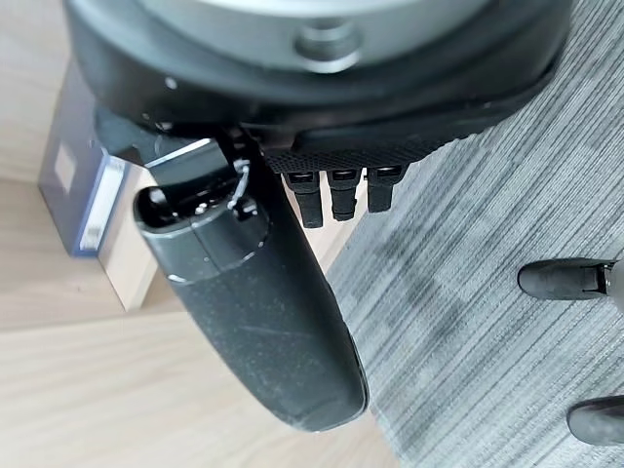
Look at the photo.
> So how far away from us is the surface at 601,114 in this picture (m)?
0.506 m
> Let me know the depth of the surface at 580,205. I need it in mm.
518 mm
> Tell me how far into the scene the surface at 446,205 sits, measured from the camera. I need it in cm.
64.2 cm
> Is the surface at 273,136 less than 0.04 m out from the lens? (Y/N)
N
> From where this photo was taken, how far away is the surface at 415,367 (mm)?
661 mm
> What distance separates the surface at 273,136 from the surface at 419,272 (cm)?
66.1 cm
